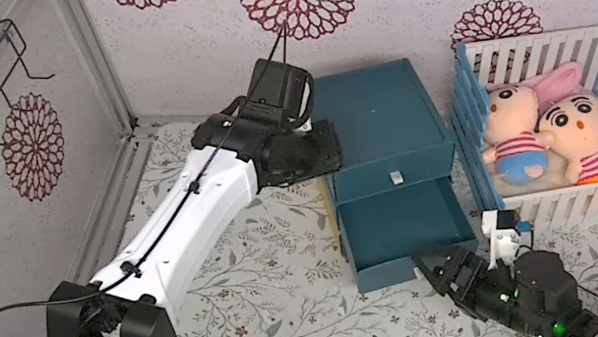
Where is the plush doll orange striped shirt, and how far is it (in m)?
(577, 128), 1.026 m
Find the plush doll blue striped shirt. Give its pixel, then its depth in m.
(523, 160), 1.034 m
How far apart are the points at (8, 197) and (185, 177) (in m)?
0.510
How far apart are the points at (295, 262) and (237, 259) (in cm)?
9.8
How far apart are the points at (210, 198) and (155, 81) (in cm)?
74.8
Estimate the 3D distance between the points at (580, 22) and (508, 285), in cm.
58.8
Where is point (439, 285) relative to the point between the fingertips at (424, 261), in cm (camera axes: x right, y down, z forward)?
1.5, 1.9, -9.2
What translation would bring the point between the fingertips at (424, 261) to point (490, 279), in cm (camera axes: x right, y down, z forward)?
8.0, 1.2, -8.1
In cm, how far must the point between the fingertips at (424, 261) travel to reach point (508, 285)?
13.8
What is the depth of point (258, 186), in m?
0.627
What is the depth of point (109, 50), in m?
1.154
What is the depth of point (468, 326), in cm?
95.6
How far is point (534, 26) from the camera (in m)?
1.141
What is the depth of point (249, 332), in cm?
95.6
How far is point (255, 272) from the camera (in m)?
1.019
